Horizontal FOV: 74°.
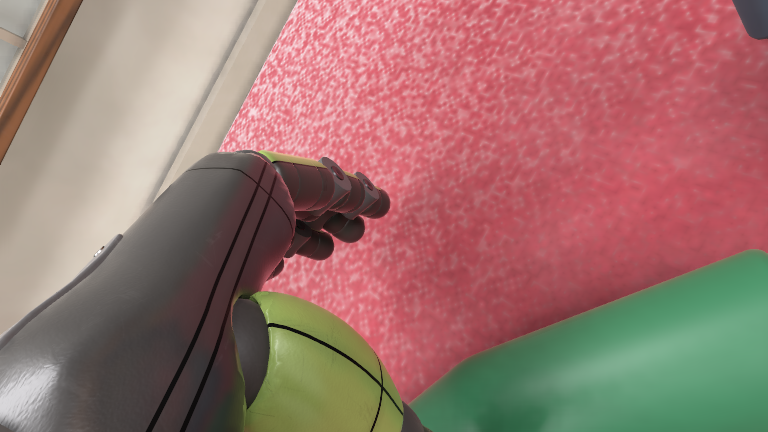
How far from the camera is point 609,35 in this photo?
0.734 feet

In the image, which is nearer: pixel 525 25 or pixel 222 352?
pixel 222 352

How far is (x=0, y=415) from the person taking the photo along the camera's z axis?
66mm

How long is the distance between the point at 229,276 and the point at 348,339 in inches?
1.08

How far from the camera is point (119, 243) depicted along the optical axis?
0.337ft

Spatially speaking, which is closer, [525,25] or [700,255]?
[700,255]

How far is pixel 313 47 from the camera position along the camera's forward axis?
1.172ft

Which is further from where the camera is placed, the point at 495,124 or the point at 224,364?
the point at 495,124

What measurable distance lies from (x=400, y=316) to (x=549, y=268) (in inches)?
2.99

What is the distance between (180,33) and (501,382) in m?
1.818

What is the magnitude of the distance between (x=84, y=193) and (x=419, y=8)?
5.677ft

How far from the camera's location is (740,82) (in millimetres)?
187

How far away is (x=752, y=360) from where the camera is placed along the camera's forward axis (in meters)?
0.121

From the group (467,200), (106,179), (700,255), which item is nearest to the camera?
(700,255)

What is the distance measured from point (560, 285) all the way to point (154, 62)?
177.2cm

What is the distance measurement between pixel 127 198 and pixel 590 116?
1.866 metres

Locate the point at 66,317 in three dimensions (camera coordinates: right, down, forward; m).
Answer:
(-0.048, 0.015, 0.078)

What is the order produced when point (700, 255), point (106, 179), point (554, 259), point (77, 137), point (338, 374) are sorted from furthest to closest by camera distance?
1. point (106, 179)
2. point (77, 137)
3. point (554, 259)
4. point (700, 255)
5. point (338, 374)

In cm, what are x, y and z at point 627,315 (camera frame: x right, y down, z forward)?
(6.9, 2.8, 14.5)

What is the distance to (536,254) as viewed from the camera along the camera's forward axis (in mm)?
215

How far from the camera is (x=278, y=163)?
14.9 centimetres

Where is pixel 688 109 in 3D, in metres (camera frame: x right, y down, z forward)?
(0.116, -0.041, 0.195)

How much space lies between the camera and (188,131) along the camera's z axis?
1845mm
